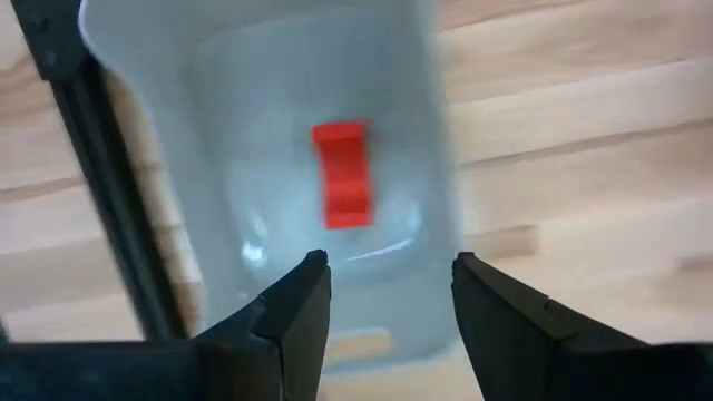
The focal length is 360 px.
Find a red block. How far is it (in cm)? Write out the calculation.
Position in the image: (344, 176)
Opposite edges: (337, 123), (347, 228)
Apparent size = √((347 - 337)² + (228 - 123)²) = 105 px
Physical size ≈ 6.3 cm
Depth = focal length · physical size / apparent size = 360 · 6.3 / 105 = 21.6 cm
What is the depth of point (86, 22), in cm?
14.3
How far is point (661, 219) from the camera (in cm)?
24.2
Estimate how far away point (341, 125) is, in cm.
19.9
